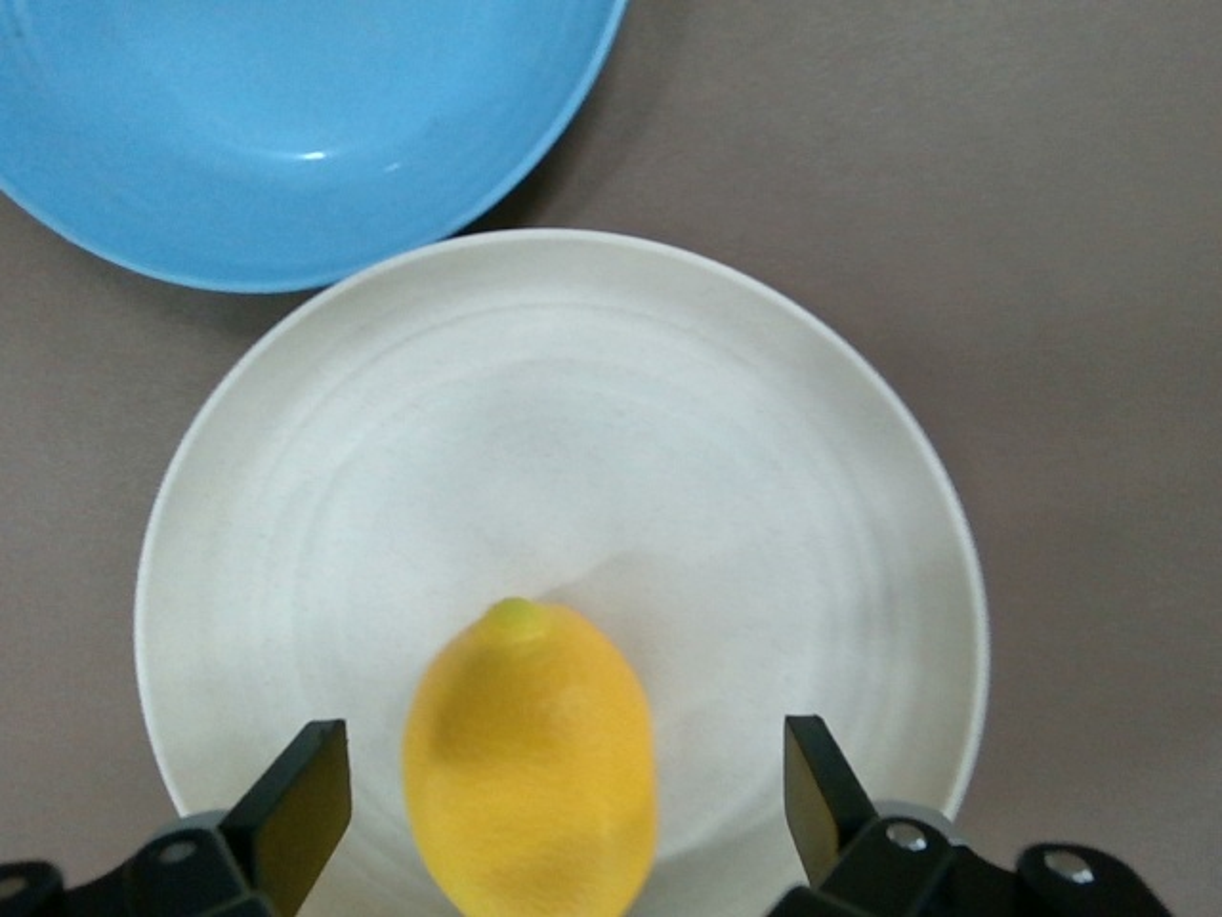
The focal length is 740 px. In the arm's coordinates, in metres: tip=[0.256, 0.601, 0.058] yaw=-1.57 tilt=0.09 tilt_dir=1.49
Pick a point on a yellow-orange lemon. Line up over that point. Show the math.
Yellow-orange lemon: pixel (531, 755)
Where the gripper would land: (574, 707)
Error right in the image ≈ -0.009 m
Error up in the image ≈ -0.010 m
Image right, in the arm's axes = (cos(yaw), sin(yaw)) = (cos(-1.57), sin(-1.57)) = (0.001, -1.000)
Image up, in the arm's axes = (-sin(yaw), cos(yaw)) = (1.000, 0.001)
Move = error right × image right + error up × image up = -0.009 × (0.001, -1.000) + (-0.010) × (1.000, 0.001) = (-0.010, 0.009) m
Target = tip + move = (0.256, 0.601) + (-0.010, 0.009) = (0.246, 0.610) m
Length of the move = √((-0.010)² + 0.009²) = 0.013 m
Lined up before moving (within 0.02 m)? 0.013 < 0.02, so yes
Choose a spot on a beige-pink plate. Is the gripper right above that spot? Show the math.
Beige-pink plate: pixel (764, 478)
Where the gripper would land: (574, 707)
Error right in the image ≈ 0.049 m
Error up in the image ≈ 0.050 m
Image right, in the arm's axes = (cos(yaw), sin(yaw)) = (cos(-1.57), sin(-1.57)) = (0.001, -1.000)
Image up, in the arm's axes = (-sin(yaw), cos(yaw)) = (1.000, 0.001)
Move = error right × image right + error up × image up = 0.049 × (0.001, -1.000) + 0.050 × (1.000, 0.001) = (0.050, -0.049) m
Target = tip + move = (0.256, 0.601) + (0.050, -0.049) = (0.306, 0.552) m
Length of the move = √(0.050² + (-0.049)²) = 0.070 m
Lined up (within 0.02 m)? 0.070 ≥ 0.02, so no
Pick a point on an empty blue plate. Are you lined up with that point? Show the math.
Empty blue plate: pixel (287, 115)
Where the gripper would land: (574, 707)
Error right in the image ≈ -0.089 m
Error up in the image ≈ 0.155 m
Image right, in the arm's axes = (cos(yaw), sin(yaw)) = (cos(-1.57), sin(-1.57)) = (0.001, -1.000)
Image up, in the arm's axes = (-sin(yaw), cos(yaw)) = (1.000, 0.001)
Move = error right × image right + error up × image up = -0.089 × (0.001, -1.000) + 0.155 × (1.000, 0.001) = (0.155, 0.089) m
Target = tip + move = (0.256, 0.601) + (0.155, 0.089) = (0.411, 0.690) m
Length of the move = √(0.155² + 0.089²) = 0.179 m
Lined up (within 0.02 m)? 0.179 ≥ 0.02, so no
